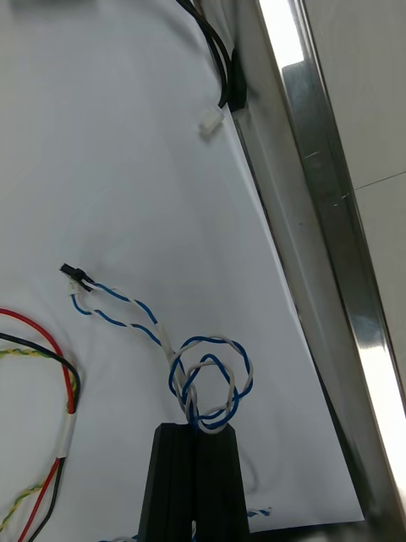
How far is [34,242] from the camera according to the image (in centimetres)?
12.9

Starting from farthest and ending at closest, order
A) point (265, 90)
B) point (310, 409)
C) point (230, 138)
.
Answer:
point (310, 409)
point (230, 138)
point (265, 90)

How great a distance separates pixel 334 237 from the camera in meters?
0.10

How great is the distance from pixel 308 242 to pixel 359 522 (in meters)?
0.13

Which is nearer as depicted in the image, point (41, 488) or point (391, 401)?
point (391, 401)

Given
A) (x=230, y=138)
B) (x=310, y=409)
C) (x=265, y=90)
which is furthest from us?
(x=310, y=409)

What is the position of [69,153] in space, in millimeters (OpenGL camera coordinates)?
(-46, 43, -121)

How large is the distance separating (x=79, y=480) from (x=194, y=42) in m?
0.19

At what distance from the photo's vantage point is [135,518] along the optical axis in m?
0.16

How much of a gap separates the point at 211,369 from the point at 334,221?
7.8 centimetres

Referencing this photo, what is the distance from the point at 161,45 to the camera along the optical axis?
0.11 metres

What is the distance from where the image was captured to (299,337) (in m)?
0.13

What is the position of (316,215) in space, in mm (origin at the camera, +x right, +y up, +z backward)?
(35, 16, -97)

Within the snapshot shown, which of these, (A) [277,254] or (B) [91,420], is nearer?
(A) [277,254]

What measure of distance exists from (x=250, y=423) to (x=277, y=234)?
8.3cm

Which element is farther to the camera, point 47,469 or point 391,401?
point 47,469

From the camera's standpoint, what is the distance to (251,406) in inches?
5.61

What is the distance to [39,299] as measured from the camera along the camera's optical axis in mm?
135

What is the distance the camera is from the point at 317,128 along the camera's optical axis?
9.1cm

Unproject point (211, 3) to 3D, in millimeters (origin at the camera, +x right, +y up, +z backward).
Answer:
(5, 83, -103)

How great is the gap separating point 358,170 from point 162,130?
0.07 m

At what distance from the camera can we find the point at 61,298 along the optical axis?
13.4 cm

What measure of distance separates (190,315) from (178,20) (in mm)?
104
